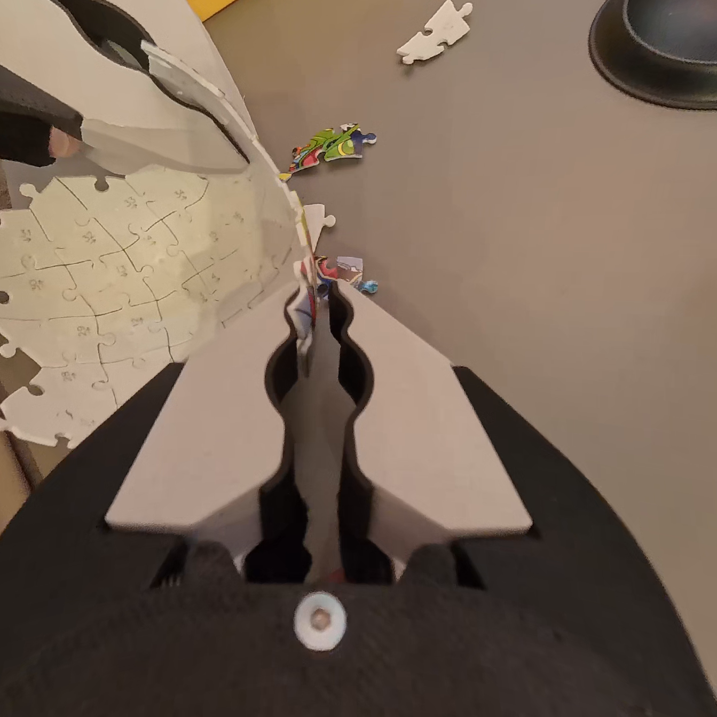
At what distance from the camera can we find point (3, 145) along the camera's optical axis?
0.130 metres

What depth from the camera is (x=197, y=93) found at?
12.8 centimetres

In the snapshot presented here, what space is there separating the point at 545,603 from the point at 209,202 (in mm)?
174

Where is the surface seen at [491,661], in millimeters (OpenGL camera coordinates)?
(14, -32, -51)

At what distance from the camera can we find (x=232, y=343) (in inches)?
3.89

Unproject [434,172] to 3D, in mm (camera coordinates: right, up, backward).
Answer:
(35, 89, -200)

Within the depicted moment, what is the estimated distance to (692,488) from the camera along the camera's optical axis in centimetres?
14.7

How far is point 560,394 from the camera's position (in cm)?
16.3

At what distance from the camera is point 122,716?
43mm

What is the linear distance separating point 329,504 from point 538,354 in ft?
0.318

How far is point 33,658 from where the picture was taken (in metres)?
0.049

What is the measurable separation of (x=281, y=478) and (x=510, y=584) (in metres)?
0.036

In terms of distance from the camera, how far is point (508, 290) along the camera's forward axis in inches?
6.96

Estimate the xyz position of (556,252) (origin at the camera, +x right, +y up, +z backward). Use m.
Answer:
(0.077, 0.044, -0.177)

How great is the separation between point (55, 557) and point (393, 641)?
4.6 cm

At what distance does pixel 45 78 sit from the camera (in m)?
0.112
